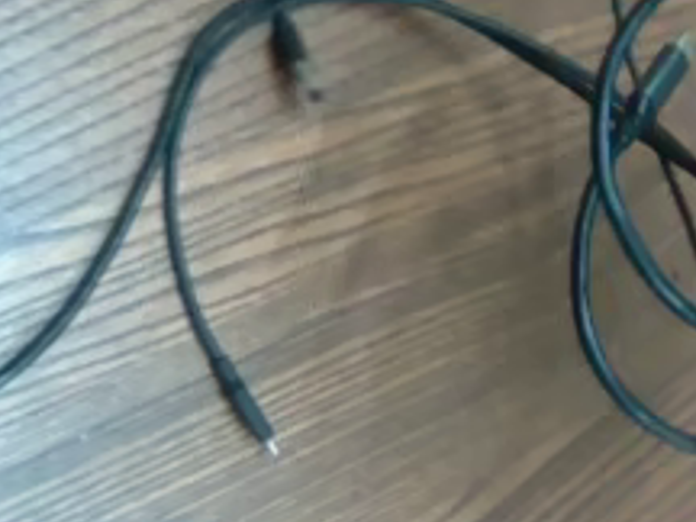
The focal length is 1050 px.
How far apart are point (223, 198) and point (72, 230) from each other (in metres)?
0.060

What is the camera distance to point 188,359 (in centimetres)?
38.0

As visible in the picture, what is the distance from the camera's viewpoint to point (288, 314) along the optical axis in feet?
1.316

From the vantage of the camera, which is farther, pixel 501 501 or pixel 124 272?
pixel 501 501

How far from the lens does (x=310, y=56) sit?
1.343 ft

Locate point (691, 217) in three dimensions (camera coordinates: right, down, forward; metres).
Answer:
(0.154, -0.020, 0.506)

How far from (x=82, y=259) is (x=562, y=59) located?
0.754 ft

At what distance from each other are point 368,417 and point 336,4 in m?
0.163

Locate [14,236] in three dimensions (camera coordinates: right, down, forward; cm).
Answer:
(-11.5, -0.8, 34.9)

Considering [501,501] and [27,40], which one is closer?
[27,40]

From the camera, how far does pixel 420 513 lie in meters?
0.428

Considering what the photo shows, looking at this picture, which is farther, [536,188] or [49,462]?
[536,188]

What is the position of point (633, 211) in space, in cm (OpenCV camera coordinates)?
(12.5, -2.2, 49.0)

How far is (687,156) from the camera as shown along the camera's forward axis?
0.492m

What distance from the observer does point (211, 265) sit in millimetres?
385

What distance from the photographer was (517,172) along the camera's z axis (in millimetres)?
457

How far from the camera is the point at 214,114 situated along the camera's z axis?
388 millimetres

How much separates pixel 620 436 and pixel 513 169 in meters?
0.129

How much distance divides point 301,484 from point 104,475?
0.258 feet

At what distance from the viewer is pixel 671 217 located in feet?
1.643

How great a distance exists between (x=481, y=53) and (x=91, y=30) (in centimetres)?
16.9
